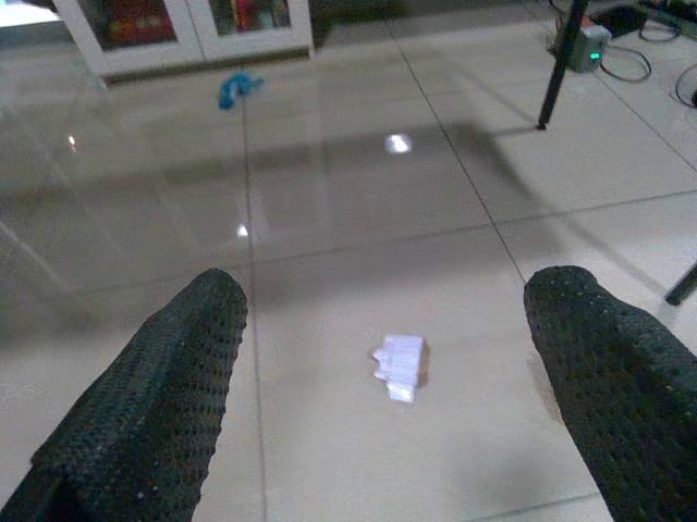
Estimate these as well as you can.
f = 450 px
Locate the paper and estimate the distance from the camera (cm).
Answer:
x=400, y=367, 76 cm
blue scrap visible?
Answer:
yes
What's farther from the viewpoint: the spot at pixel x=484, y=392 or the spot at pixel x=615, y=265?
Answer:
the spot at pixel x=615, y=265
